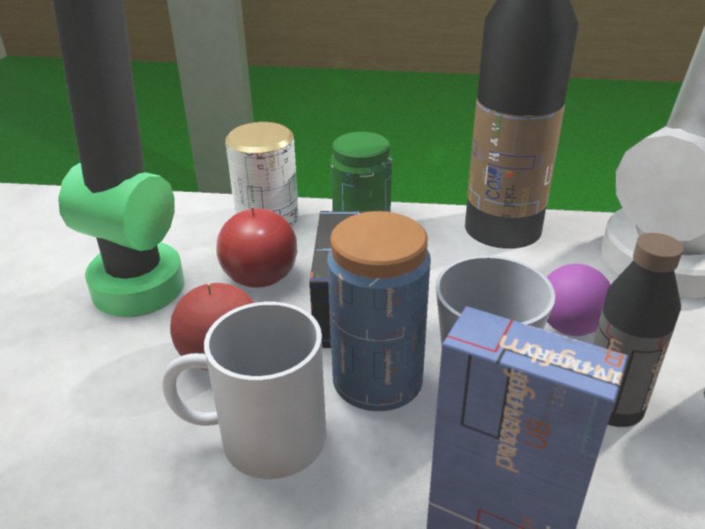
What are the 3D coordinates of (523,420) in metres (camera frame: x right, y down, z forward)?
(0.089, 0.081, 0.350)

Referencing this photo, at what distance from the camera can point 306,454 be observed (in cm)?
49.8

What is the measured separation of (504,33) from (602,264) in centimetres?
26.5

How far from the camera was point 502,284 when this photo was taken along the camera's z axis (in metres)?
0.563

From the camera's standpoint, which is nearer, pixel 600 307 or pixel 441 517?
pixel 441 517

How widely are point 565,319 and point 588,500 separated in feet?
0.540

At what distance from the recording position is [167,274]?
65.4 centimetres

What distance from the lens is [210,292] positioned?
1.848ft

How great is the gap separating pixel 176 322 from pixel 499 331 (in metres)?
0.303

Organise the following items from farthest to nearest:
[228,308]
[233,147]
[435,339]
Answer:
[233,147]
[435,339]
[228,308]

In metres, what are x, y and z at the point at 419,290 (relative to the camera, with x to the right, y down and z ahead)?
(0.048, 0.019, 0.487)

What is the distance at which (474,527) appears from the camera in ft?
1.371

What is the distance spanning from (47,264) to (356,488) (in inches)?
17.42

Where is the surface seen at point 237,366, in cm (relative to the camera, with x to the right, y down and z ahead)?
(-8.9, 7.9, 52.3)

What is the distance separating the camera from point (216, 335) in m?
0.486

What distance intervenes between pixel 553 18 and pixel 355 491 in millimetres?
443

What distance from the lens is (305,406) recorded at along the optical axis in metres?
0.471

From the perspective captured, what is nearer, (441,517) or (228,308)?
(441,517)

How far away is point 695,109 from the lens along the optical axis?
1.953 ft

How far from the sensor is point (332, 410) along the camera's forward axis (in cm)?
55.3

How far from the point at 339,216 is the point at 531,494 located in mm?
349

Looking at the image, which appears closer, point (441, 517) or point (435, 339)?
point (441, 517)

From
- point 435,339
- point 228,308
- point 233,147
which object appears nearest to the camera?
point 228,308
